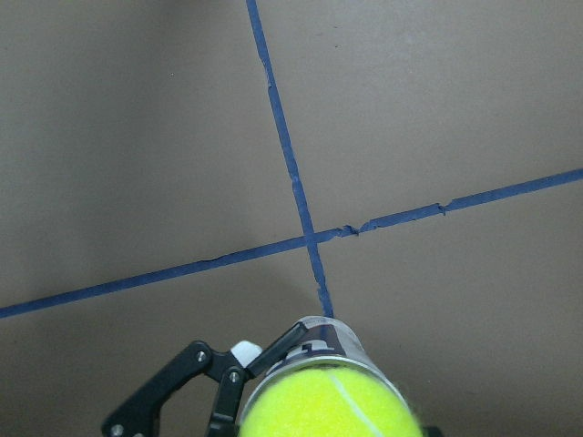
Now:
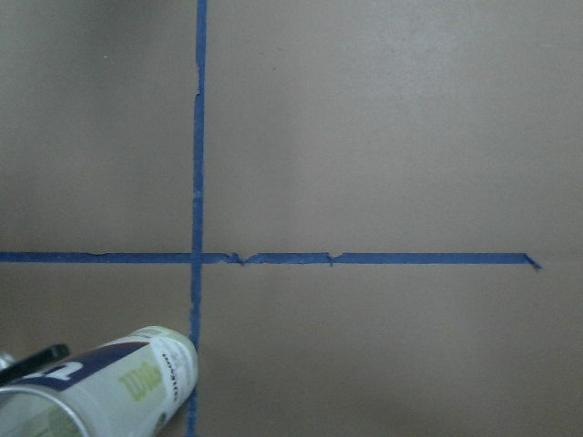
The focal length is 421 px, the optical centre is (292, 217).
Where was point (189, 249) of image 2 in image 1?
[301, 233]
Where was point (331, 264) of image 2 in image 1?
[444, 213]
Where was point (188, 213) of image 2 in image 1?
[290, 199]
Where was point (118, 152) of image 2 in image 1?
[208, 159]
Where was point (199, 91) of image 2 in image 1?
[271, 84]
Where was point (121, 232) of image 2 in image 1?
[231, 233]
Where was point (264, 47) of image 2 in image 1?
[322, 28]
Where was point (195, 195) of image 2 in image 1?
[293, 180]
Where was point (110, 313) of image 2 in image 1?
[240, 313]
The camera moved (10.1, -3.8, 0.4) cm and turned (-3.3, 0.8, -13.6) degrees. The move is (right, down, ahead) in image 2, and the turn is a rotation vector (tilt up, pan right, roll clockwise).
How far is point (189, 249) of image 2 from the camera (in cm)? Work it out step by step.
Match in image 1: (301, 233)
Lens distortion: small
Without the rotation = (301, 233) rotated by (3.3, -0.8, 13.6) degrees = (294, 210)
Parallax in x = 294 - 189 = 105 px
Pixels from centre = 294 - 292 = 2 px
Depth = (focal length × move right - pixels from centre × move ahead) / parallax = (421 × 10.1 - 2 × 0.4) / 105 = (4252.1 - 0.8) / 105 = 4251.3 / 105 = 40.5 cm
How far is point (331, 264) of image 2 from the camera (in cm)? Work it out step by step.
Match in image 1: (444, 213)
Lens distortion: small
Without the rotation = (444, 213) rotated by (3.3, -0.8, 13.6) degrees = (437, 224)
Parallax in x = 437 - 331 = 106 px
Pixels from centre = 437 - 292 = 145 px
Depth = (focal length × move right - pixels from centre × move ahead) / parallax = (421 × 10.1 - 145 × 0.4) / 106 = (4252.1 - 58) / 106 = 4194.1 / 106 = 39.6 cm
